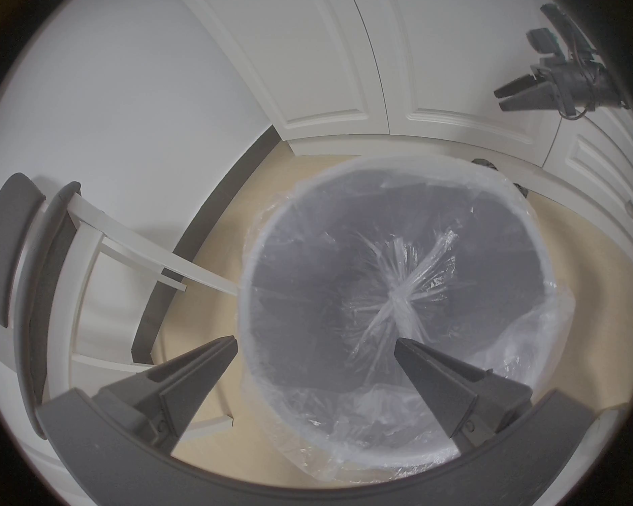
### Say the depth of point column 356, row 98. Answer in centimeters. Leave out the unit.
34.1

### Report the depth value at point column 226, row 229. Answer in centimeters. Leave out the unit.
62.9

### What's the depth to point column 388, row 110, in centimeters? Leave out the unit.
33.2

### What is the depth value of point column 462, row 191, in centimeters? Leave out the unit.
11.8

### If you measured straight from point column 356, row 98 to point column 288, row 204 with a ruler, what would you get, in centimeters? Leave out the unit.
40.4

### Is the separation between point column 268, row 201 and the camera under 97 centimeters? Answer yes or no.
Yes

